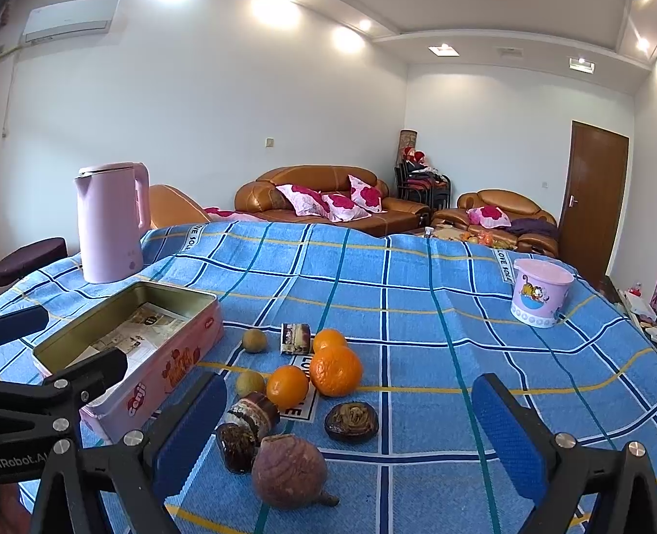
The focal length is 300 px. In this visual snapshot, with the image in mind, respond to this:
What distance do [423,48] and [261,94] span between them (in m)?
2.554

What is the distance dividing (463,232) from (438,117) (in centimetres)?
241.7

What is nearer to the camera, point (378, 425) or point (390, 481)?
point (390, 481)

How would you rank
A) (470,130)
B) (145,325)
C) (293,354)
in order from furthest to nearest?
(470,130)
(145,325)
(293,354)

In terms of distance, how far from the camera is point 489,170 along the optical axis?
363.7cm

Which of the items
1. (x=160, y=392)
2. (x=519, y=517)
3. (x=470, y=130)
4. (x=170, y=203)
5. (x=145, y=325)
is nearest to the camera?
(x=519, y=517)

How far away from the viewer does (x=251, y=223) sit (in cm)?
59.1

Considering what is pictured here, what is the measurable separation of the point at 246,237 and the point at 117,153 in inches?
81.03

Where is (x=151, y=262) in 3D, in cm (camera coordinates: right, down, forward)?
(-37.2, -1.6, 54.6)

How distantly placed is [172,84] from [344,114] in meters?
2.137

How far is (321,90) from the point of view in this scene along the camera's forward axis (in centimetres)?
301.6

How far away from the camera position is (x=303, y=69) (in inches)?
108.14

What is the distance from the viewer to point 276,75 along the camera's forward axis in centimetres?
255.2

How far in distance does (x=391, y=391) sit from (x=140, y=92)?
2.603m

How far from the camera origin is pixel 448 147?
155.76 inches

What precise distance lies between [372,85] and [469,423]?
4327 millimetres

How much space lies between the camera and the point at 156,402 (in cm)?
21.6

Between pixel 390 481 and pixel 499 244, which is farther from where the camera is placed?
pixel 499 244

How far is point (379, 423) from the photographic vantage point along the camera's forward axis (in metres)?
0.211

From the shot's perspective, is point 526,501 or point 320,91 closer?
point 526,501

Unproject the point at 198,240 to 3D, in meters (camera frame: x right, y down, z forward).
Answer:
(-0.264, -0.057, 0.565)

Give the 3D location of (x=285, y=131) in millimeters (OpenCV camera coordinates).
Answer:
(-462, -1415, 2863)

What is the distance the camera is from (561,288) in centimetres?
33.8
